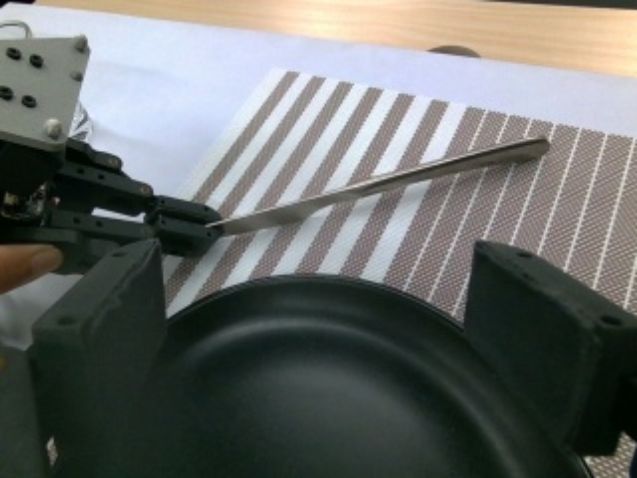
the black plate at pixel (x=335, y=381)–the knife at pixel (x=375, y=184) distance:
11.1 centimeters
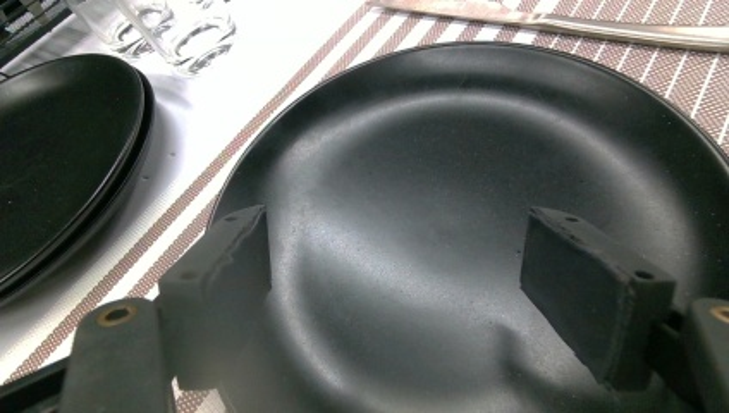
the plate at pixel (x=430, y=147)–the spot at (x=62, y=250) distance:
19.6 centimeters
